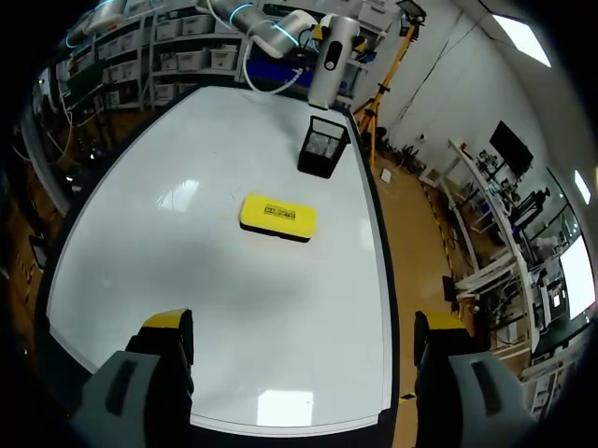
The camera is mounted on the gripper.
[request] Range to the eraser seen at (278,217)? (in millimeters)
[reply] It's 282 millimeters away.
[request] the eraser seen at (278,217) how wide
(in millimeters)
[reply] It measures about 50 millimeters.
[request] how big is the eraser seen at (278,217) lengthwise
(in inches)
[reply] That's around 4.4 inches.
